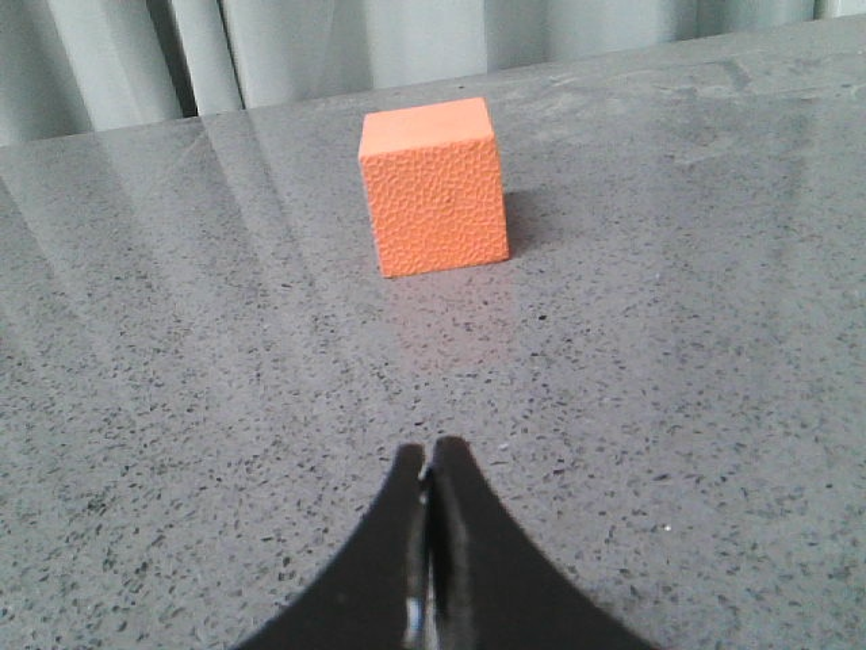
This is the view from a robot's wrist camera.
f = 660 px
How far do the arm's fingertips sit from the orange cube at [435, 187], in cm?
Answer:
19.2 centimeters.
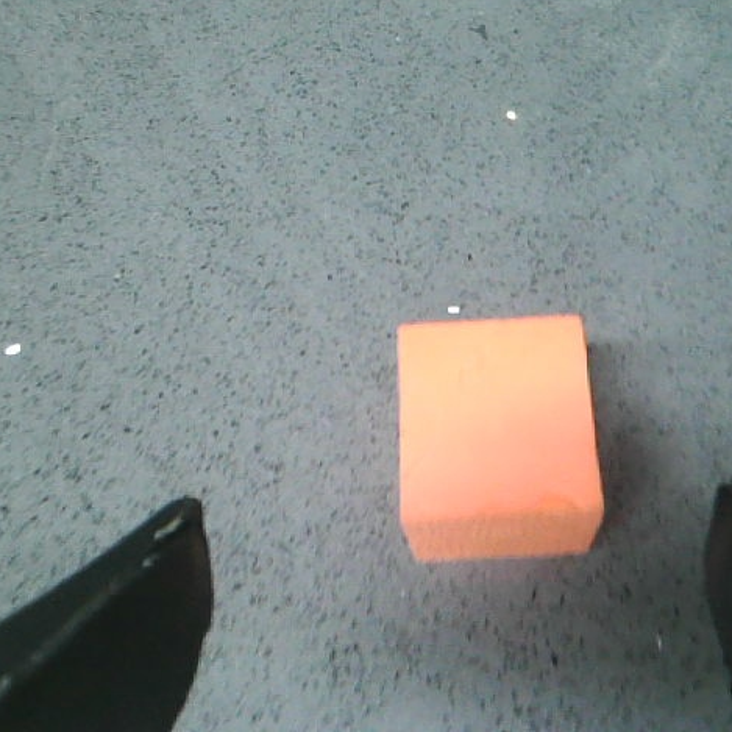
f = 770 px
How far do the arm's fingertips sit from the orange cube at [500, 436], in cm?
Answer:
11.3 centimeters.
